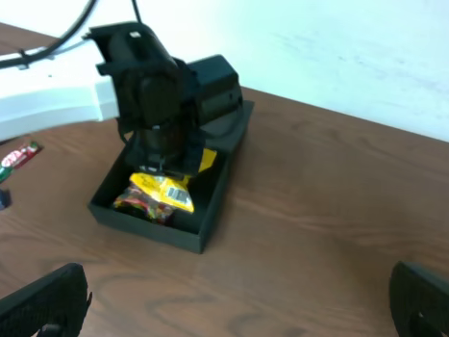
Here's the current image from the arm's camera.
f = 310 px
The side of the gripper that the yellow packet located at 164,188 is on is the left.
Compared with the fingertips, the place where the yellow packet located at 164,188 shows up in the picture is higher.
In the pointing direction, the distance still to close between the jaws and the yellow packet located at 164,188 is 39 centimeters.
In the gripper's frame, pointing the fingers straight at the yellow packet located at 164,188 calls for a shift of 12 centimeters left and 17 centimeters down.
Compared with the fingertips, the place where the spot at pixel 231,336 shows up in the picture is lower.
